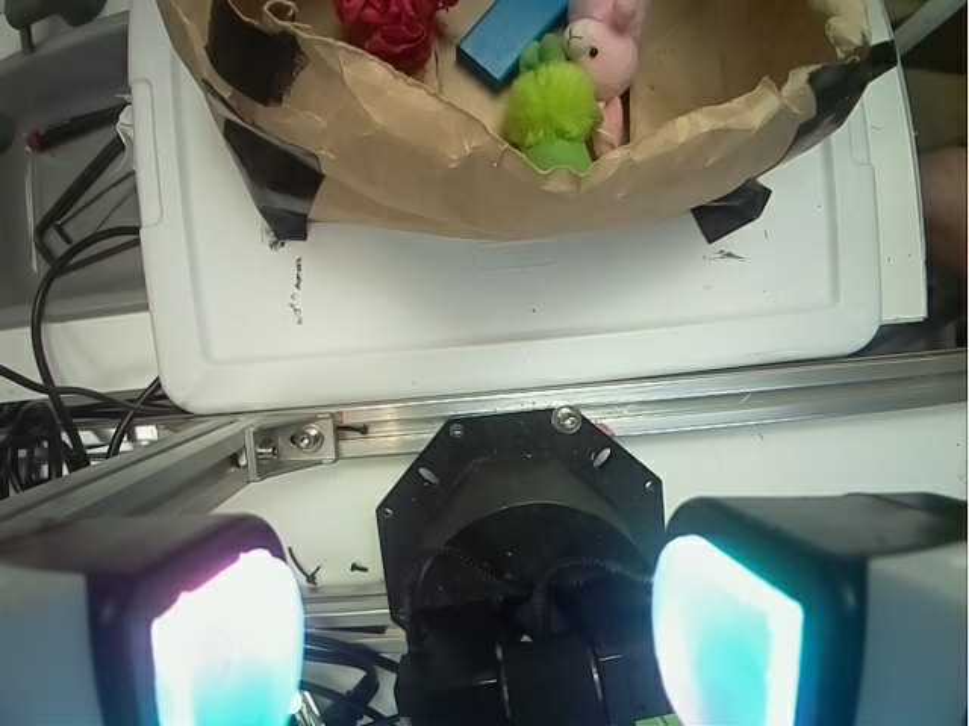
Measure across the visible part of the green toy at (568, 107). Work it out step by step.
True size ≈ 5.0 cm
Edges: (507, 93), (602, 115)
Size in the image = √((602 − 507)² + (115 − 93)²) = 98 px
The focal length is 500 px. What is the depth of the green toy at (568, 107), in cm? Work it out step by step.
Depth = focal length × true size ÷ size in the image = 500 × 5.0 ÷ 98 = 25.5 cm
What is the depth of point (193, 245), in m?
0.303
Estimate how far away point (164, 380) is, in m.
0.316
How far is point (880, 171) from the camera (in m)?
0.276
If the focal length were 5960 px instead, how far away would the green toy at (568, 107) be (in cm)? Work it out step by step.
Depth = focal length × true size ÷ size in the image = 5960 × 5.0 ÷ 98 = 304.1 cm
